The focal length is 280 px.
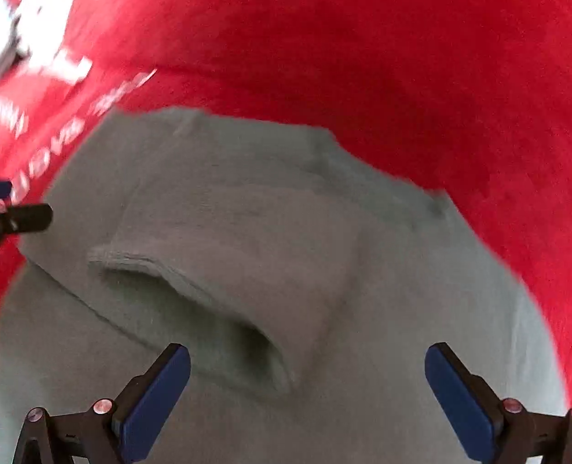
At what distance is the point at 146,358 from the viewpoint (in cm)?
12.4

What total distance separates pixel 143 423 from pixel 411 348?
147 mm

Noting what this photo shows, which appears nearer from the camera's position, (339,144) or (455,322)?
(455,322)

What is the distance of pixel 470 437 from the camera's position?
55mm

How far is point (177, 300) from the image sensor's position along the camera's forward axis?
14.0 cm

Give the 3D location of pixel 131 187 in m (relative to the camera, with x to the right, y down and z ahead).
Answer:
(-0.108, -0.033, 0.175)

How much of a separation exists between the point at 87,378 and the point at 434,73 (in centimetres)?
25.1

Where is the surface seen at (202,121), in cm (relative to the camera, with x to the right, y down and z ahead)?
(-7.0, -9.3, 21.6)

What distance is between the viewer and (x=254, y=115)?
0.742 ft

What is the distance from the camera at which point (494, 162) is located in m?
0.139

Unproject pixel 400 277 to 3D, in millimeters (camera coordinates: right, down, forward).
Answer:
(74, 29, 170)

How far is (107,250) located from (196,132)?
0.374ft

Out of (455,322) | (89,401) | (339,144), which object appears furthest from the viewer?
(339,144)

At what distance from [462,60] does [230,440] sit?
220 mm

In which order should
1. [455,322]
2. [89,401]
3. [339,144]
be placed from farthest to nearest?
[339,144]
[455,322]
[89,401]

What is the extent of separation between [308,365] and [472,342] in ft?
0.394

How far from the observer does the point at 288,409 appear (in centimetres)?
12.2

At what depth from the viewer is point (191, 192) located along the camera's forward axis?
179mm

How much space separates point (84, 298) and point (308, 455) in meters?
0.154

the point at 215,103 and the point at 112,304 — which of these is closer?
the point at 112,304

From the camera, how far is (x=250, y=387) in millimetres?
126

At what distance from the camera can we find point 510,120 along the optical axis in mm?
105

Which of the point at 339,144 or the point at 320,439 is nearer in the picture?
the point at 320,439
